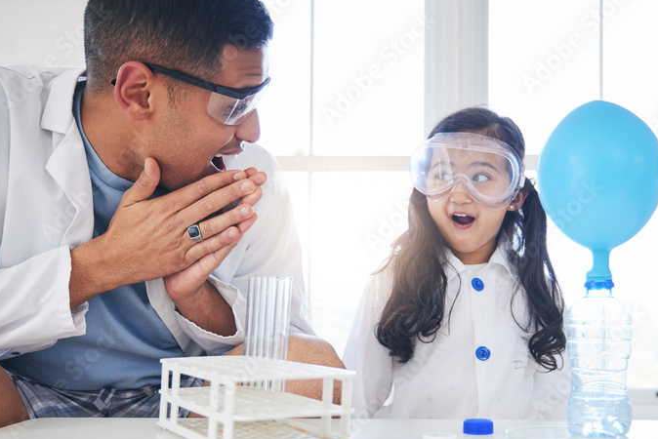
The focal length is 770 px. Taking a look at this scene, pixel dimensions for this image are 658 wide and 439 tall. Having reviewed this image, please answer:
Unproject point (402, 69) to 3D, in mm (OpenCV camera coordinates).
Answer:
(290, -592, 3071)

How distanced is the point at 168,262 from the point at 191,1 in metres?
0.47

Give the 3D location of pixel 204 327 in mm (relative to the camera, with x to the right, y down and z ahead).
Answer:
(-228, 198, 1415)

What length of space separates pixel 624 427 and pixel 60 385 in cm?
100

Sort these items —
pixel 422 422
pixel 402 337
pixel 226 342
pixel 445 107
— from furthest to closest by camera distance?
pixel 445 107 > pixel 402 337 > pixel 226 342 > pixel 422 422

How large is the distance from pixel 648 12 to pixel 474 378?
2.01 meters

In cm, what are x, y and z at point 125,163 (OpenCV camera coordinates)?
(-39, -11, 147)

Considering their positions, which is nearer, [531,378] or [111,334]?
[111,334]

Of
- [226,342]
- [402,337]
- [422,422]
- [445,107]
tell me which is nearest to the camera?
[422,422]

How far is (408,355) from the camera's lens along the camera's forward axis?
1.78m

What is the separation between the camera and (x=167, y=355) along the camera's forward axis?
4.89 feet

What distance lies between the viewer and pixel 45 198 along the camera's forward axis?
1335 millimetres

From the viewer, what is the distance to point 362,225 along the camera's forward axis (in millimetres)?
3033

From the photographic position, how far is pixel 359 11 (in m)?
3.10

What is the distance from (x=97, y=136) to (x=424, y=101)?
1.80m

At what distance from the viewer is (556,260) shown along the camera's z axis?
2.91 meters

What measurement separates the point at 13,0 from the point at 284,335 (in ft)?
8.09

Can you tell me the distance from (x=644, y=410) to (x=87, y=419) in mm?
2444

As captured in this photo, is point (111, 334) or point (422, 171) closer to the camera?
point (111, 334)

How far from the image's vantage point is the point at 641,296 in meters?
3.03

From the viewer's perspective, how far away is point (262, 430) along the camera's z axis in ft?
2.94

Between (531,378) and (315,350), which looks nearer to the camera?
(315,350)

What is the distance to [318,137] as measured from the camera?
3.06 meters
